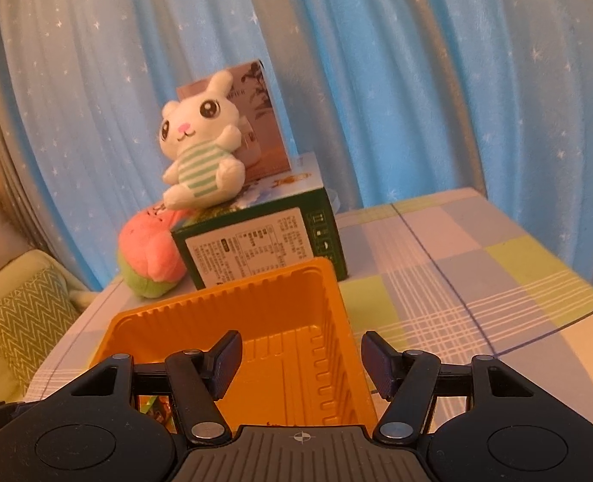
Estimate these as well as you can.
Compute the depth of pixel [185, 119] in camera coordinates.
38.0 centimetres
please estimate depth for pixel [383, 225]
52.1 centimetres
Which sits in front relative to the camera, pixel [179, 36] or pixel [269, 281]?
pixel [269, 281]
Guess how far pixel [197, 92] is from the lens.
42.8 centimetres
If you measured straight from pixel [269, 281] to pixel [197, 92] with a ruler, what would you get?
30.7 centimetres
